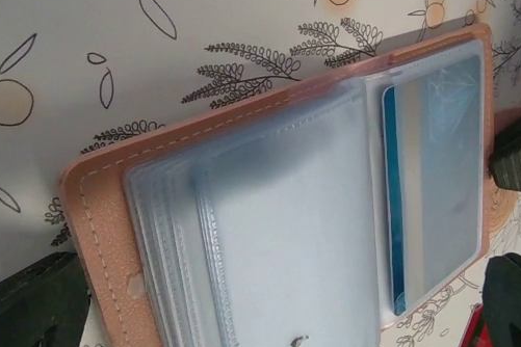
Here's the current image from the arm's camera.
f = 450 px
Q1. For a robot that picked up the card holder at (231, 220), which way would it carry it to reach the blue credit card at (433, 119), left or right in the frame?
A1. right

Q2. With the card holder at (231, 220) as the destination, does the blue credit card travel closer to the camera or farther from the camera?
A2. closer

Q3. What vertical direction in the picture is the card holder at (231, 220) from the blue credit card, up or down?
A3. down

